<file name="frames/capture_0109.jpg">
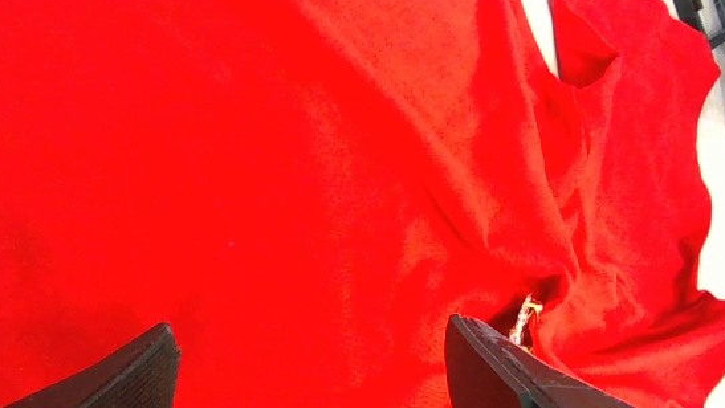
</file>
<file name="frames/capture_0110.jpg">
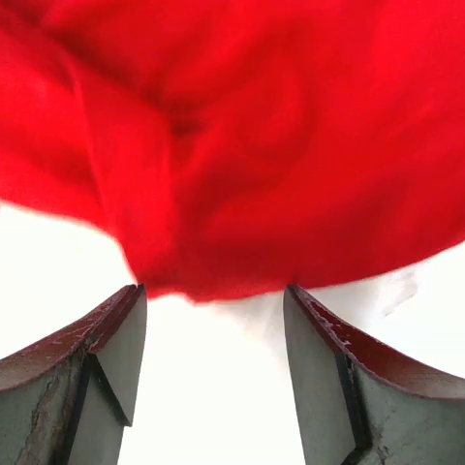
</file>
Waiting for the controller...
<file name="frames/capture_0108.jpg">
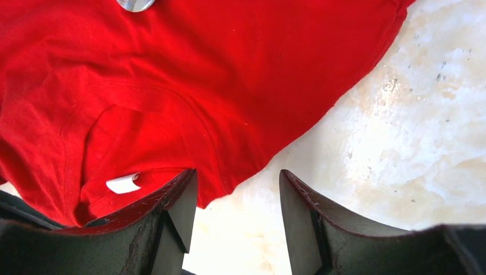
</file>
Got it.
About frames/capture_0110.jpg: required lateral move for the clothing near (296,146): Right
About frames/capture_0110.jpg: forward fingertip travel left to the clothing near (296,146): 4 cm
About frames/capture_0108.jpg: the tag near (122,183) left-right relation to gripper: Left
